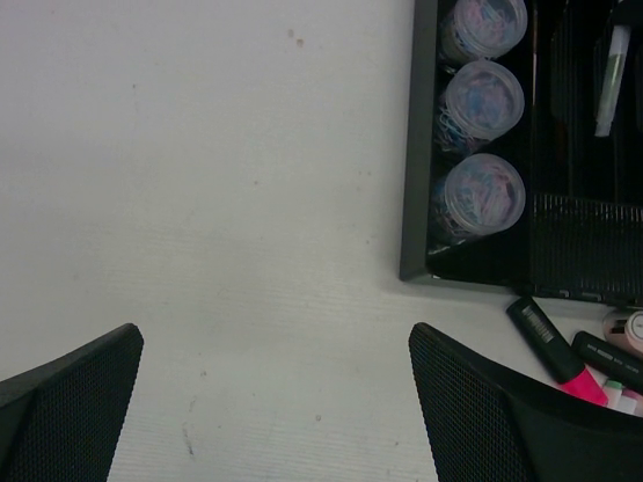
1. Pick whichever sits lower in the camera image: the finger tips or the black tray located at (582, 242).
The finger tips.
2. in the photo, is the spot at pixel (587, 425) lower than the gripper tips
Yes.
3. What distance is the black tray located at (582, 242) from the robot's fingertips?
32.9 cm.
